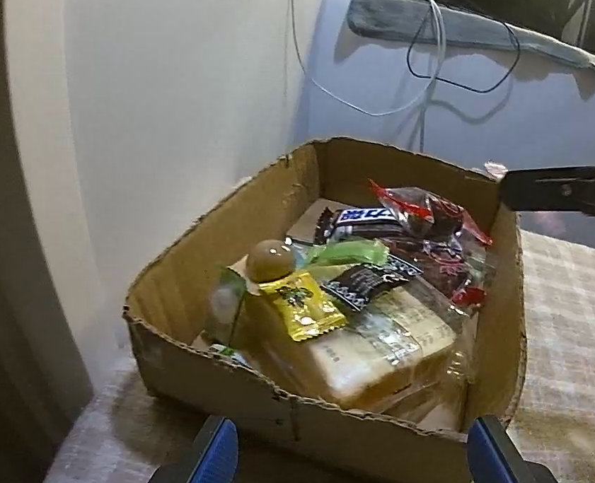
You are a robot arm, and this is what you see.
Question: How far off is the yellow sachet near (305, 303) from whoever took this picture?
Answer: ~20.5 cm

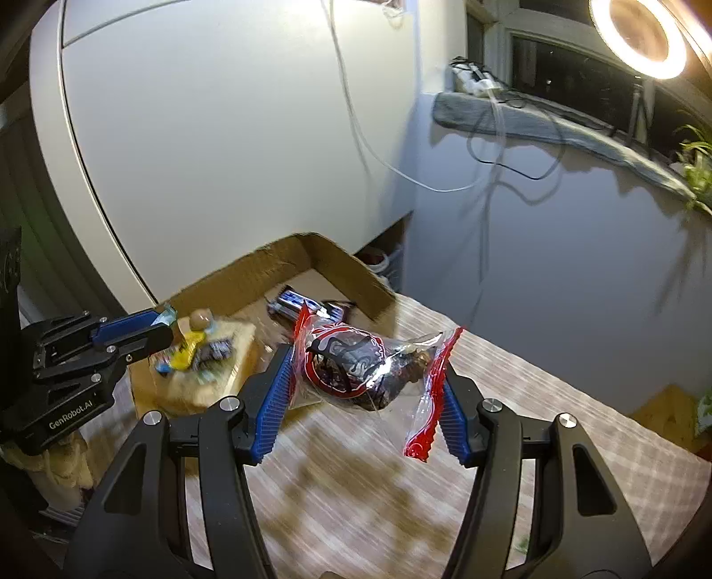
Question: How far off is the red-edged snack bag near (363, 367) from whoever took this picture?
Answer: ~9.7 cm

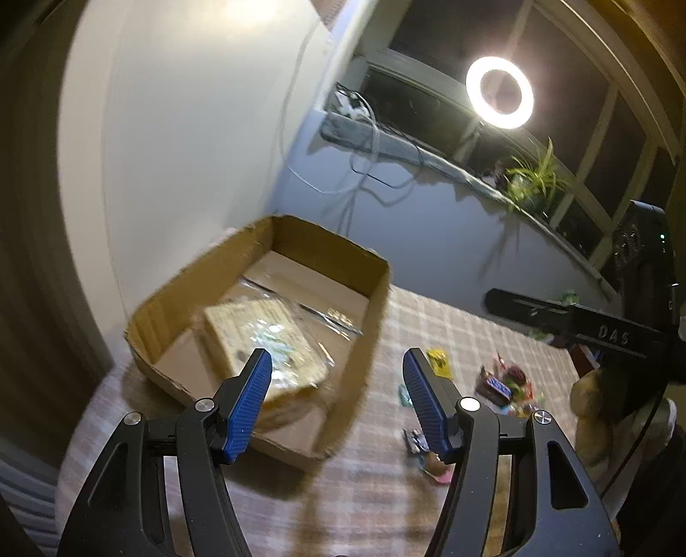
Question: How far off is the dark blue bar near (499, 387) from whoever took this picture?
Answer: ~28.1 cm

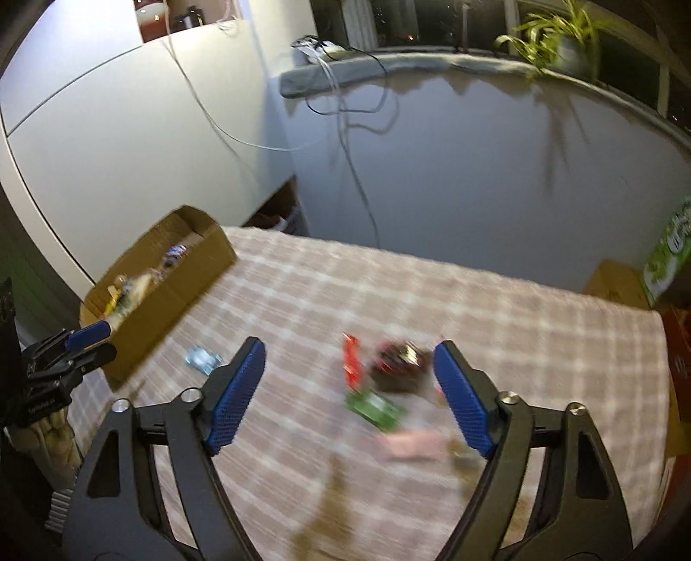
Question: How far off is the dark red packet near (399, 360) from whoever took this picture?
Answer: ~18.7 cm

